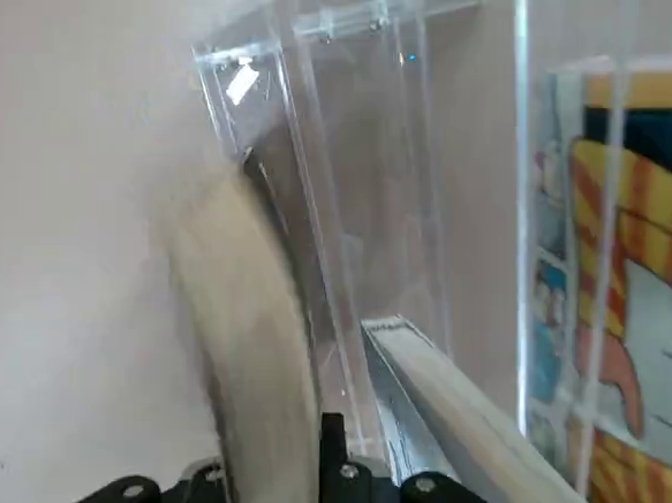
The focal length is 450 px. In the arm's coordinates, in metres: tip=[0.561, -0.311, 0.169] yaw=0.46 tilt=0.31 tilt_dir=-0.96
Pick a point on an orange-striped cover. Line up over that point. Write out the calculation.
Orange-striped cover: pixel (631, 286)
Going straight down, the gripper lands at: (295, 260)
Gap right in the image ≈ 0.076 m
Gap up in the image ≈ 0.070 m (as if seen from straight overhead; perspective puts the point's pixel below the landing spot)
Image right, in the arm's axes = (cos(yaw), sin(yaw)) = (cos(0.46), sin(0.46)) = (0.896, 0.444)
Image up, in the arm's axes = (-sin(yaw), cos(yaw)) = (-0.444, 0.896)
Move = gap right * image right + gap up * image up = 0.076 * (0.896, 0.444) + 0.070 * (-0.444, 0.896) = (0.037, 0.096) m
New position = tip + move = (0.561, -0.311) + (0.037, 0.096) = (0.598, -0.215) m
Length of the move = sqrt(0.037^2 + 0.096^2) = 0.103 m
Lined up before the move (within 0.02 m)? 0.103 >= 0.02, so no
